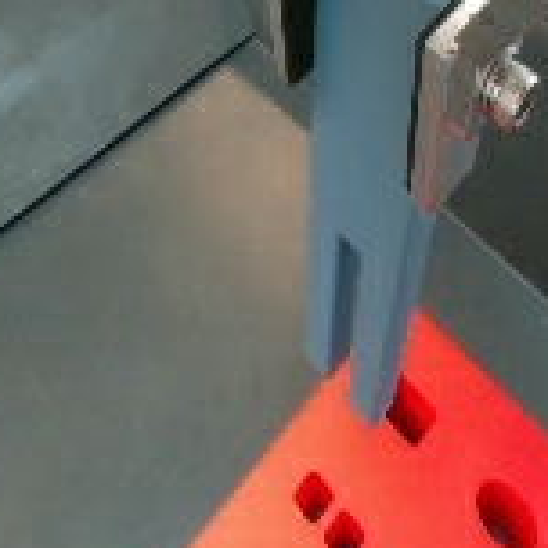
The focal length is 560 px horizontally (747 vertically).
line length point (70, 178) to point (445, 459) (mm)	377
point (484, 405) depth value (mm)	342
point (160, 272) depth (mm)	472
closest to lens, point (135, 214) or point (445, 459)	point (445, 459)
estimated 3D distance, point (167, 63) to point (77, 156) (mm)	110
